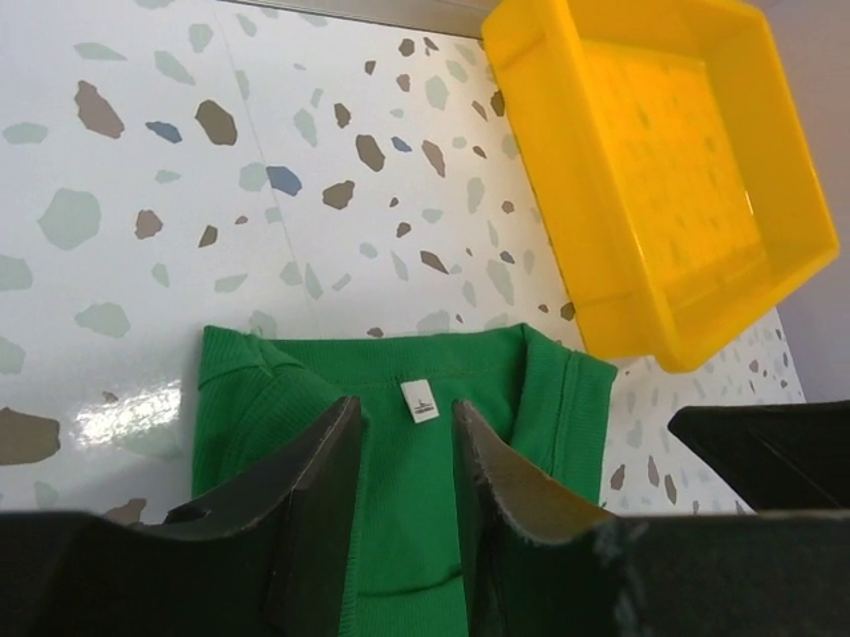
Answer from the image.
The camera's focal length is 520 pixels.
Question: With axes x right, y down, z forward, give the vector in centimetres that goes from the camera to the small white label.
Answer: (-0.7, 3.0, 22.6)

